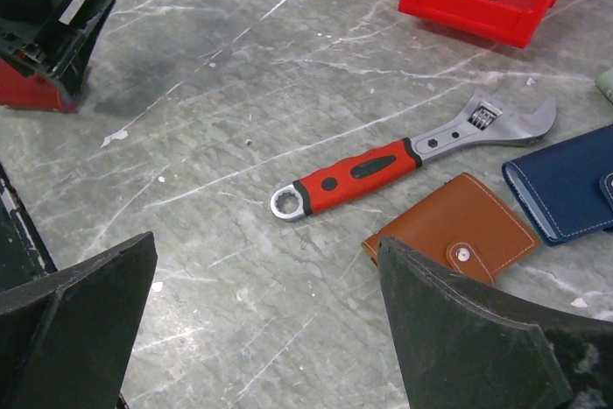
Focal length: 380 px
### Using screen coordinates where y increases downward, is the dy needed to move a cursor from the tan-brown leather wallet at 453,226 to the adjustable metal wrench at 398,163 positive or negative?
negative

### Plotting raw top-origin pixel (x, y) centers on a standard y-up chart, which point sits nearer the chart's top, the tan-brown leather wallet at 453,226 or the adjustable metal wrench at 398,163?
the tan-brown leather wallet

### Would turning the camera left swing it toward or away from the tan-brown leather wallet at 453,226?
away from

### A crop window starts centred on the image; to bring it closer to the tan-brown leather wallet at 453,226, should it slide left or right?
right

